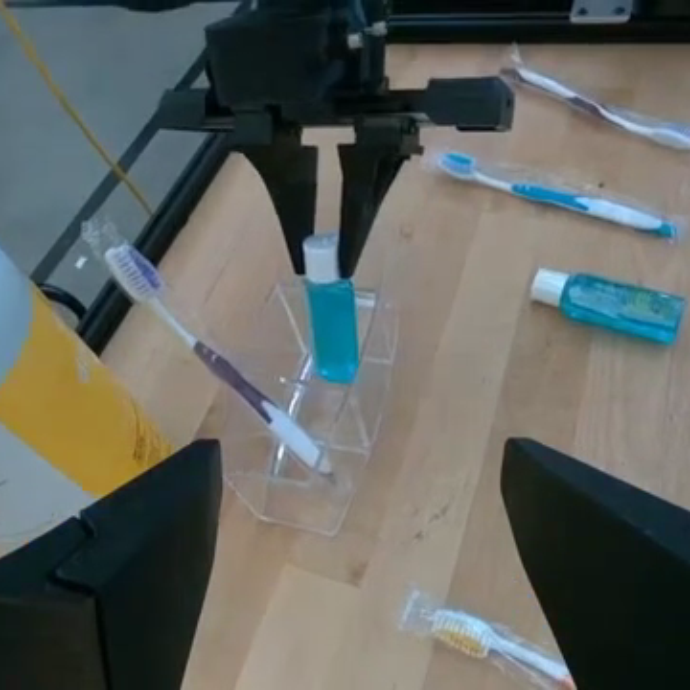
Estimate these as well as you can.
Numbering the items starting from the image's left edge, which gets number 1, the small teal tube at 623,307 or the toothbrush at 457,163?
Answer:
the toothbrush
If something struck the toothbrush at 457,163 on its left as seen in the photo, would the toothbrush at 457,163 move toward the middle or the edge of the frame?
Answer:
the edge
